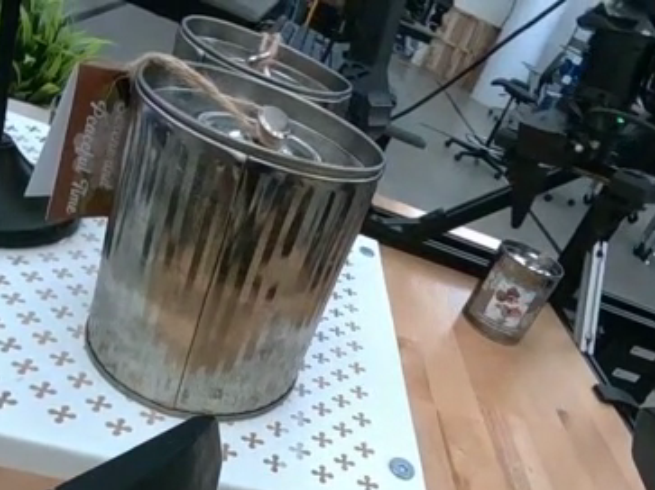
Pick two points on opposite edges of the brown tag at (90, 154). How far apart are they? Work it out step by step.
Real span ≈ 4.8 cm
Opposite edges: (79, 216), (107, 64)
Span in the image = √((107 - 79)² + (216 - 64)²) = 155 px
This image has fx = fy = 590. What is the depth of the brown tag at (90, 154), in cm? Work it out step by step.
Depth = focal length · real span / span in the image = 590 · 4.8 / 155 = 18.3 cm
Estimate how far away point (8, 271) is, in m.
0.210
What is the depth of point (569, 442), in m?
0.536
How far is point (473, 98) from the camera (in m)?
5.039
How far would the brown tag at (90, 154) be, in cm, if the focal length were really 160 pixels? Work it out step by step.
Depth = focal length · real span / span in the image = 160 · 4.8 / 155 = 5.0 cm
